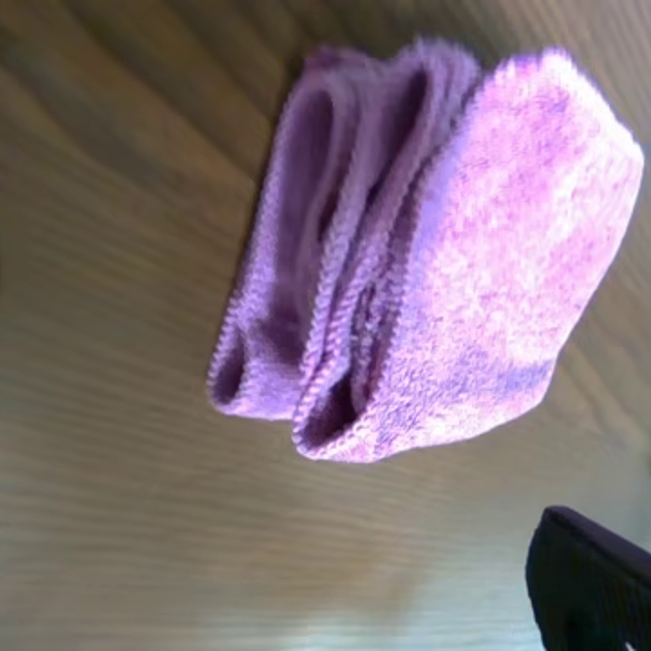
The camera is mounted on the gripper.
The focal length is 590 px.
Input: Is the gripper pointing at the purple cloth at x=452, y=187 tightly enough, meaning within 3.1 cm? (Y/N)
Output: N.
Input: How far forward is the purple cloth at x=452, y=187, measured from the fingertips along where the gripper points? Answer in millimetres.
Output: 72 mm.
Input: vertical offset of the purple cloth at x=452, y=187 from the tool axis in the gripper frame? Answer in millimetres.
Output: 40 mm up.
